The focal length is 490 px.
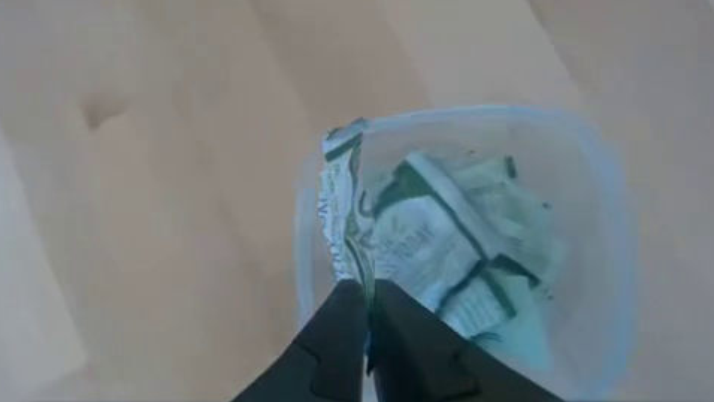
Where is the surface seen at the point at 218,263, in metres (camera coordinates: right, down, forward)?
(-0.057, 0.026, 0.196)

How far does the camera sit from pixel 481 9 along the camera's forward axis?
0.18 m

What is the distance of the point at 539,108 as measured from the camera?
6.95 inches

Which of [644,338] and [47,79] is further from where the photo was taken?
[47,79]

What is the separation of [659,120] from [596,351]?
0.263 ft

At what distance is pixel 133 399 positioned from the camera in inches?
7.86

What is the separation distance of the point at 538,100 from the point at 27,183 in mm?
224

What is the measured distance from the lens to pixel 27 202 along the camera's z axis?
21.6 centimetres

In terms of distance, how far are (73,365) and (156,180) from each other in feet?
0.31

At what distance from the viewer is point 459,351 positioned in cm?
6.7

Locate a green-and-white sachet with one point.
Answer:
[339, 211]

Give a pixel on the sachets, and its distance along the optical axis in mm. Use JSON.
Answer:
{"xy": [465, 248], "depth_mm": 129}

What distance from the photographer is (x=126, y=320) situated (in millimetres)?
202

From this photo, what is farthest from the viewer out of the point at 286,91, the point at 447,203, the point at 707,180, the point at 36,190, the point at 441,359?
the point at 36,190

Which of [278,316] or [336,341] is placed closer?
[336,341]

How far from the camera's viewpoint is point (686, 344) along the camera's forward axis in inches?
6.47

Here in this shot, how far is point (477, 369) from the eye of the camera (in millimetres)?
63

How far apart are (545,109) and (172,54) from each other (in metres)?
0.15

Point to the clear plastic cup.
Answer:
[599, 233]

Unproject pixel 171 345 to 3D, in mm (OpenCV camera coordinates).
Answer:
(-79, 62, 198)
